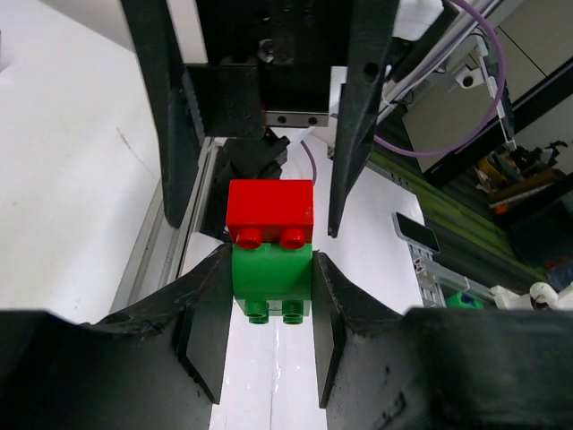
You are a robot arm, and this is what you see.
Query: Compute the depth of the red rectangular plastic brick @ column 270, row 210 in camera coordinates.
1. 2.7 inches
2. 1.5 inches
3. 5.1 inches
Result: 3.
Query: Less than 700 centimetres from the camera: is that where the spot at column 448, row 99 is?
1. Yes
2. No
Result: 1.
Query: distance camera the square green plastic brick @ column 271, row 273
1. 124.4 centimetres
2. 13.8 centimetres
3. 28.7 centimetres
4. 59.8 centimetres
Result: 2.
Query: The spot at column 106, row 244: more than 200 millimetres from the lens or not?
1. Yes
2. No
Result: 1.
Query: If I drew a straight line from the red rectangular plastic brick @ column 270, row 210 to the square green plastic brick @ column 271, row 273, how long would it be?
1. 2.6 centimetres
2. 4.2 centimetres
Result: 1.
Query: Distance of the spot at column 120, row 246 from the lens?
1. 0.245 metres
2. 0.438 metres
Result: 2.
